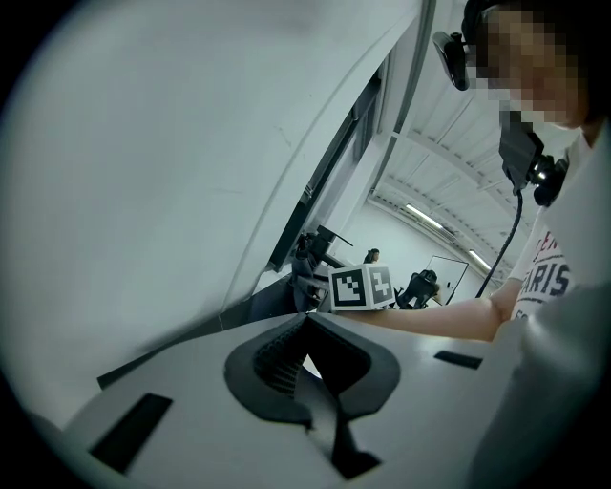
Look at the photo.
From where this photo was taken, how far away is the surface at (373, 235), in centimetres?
In this image, the depth of the surface at (373, 235) is roughly 425.6 centimetres.

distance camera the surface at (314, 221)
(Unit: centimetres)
The distance between the lens and the surface at (314, 221) is 200.4 centimetres.

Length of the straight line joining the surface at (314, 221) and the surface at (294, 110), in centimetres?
Straight-line distance, the surface at (314, 221) to the surface at (294, 110): 186.4 centimetres.

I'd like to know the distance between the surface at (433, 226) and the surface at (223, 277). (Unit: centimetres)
The surface at (433, 226) and the surface at (223, 277) sit about 527.8 centimetres from each other.

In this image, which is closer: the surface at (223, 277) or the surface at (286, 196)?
In the depth comparison of the surface at (223, 277) and the surface at (286, 196), the closer one is the surface at (223, 277).

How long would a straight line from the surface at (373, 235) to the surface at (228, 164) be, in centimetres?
A string stretched from the surface at (373, 235) to the surface at (228, 164) would measure 468.1 centimetres.

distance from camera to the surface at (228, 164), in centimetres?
From where the picture was taken, the surface at (228, 164) is about 12.5 centimetres away.

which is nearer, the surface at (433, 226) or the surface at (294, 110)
Looking at the surface at (433, 226) and the surface at (294, 110), what sits nearer the lens is the surface at (294, 110).

